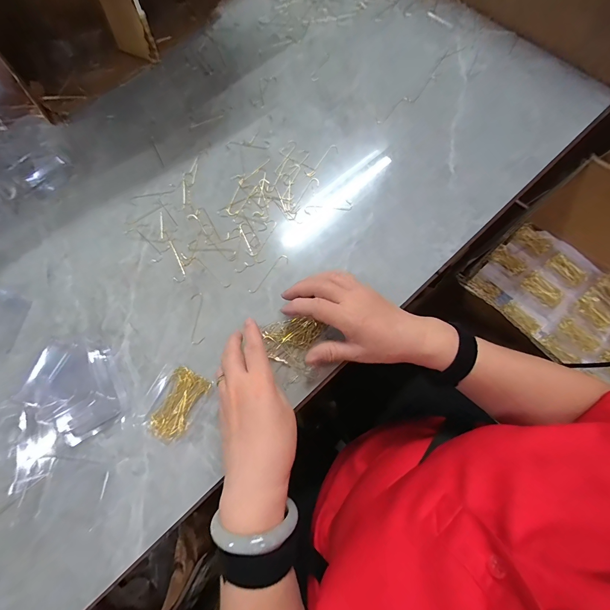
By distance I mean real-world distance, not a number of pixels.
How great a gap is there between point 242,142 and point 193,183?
0.313 feet

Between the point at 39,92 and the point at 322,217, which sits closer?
the point at 322,217

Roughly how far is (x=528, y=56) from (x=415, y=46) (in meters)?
0.172

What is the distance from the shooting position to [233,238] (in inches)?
15.70

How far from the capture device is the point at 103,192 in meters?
0.432

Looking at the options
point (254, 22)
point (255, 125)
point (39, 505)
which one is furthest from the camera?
point (254, 22)

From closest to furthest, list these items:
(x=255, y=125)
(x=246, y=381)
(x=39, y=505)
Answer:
1. (x=246, y=381)
2. (x=39, y=505)
3. (x=255, y=125)

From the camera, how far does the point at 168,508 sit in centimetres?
31.2

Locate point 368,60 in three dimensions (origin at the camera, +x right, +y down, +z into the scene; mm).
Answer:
(103, -399, 501)

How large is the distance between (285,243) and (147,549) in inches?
14.10

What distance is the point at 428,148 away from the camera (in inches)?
16.88

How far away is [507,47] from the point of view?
0.488 m

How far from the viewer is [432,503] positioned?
0.223 meters

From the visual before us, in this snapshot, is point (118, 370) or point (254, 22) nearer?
point (118, 370)

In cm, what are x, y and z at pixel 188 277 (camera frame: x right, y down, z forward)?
(-14.6, -3.4, 38.4)

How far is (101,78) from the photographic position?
1.638ft

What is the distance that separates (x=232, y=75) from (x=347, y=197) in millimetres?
288

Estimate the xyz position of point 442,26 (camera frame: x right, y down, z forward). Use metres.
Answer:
(0.236, -0.478, 0.528)

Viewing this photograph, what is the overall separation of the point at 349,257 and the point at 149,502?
1.124 ft

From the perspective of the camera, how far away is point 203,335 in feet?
1.180

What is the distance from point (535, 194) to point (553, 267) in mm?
171

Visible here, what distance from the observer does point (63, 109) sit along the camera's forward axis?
18.47 inches

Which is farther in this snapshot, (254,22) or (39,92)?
(254,22)
